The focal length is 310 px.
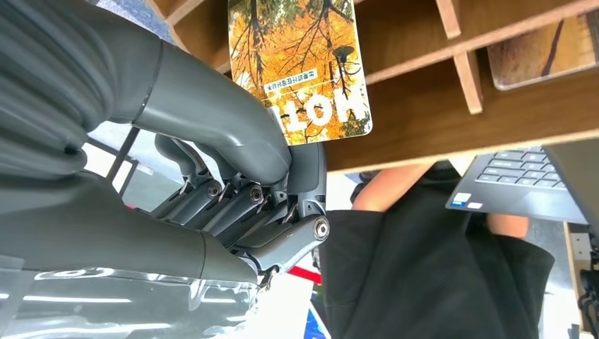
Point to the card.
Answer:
[301,68]

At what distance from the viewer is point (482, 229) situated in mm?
678

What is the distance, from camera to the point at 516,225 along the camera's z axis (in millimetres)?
658

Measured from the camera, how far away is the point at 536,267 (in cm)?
63.6

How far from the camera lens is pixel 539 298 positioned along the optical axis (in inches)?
24.14
